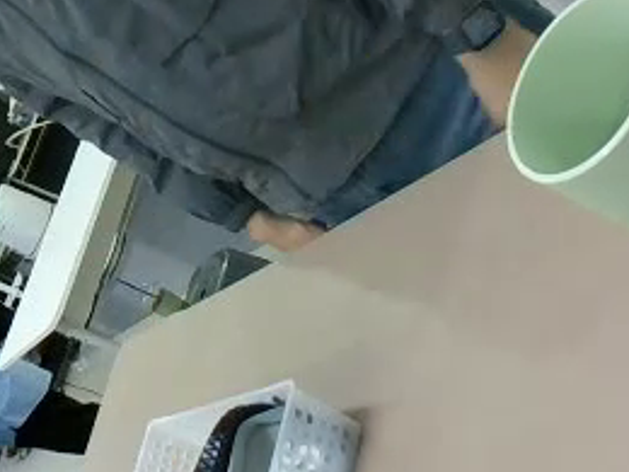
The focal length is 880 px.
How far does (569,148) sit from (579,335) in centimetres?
18.8

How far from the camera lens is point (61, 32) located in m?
0.762

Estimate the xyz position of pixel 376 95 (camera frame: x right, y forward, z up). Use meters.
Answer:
(0.059, 0.808, 0.128)

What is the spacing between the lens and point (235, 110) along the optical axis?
0.797 metres

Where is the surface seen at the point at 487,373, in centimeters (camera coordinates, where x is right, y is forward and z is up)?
(12.8, 63.4, -9.9)

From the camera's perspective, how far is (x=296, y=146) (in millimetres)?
840

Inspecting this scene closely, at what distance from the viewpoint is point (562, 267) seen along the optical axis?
23.41 inches

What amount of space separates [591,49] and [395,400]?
0.426m

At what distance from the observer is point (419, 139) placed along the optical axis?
2.806ft

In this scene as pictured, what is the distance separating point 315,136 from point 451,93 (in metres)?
0.137

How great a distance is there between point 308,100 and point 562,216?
0.277 metres

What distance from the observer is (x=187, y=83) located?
2.555 ft

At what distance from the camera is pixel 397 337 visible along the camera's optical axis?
31.20 inches

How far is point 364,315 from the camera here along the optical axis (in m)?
0.870

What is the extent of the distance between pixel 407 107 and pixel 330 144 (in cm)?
8.1

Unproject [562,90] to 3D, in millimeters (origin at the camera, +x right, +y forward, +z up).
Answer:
(117, 400, 66)

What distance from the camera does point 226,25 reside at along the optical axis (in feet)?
2.436

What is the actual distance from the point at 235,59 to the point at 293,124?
9.2 cm
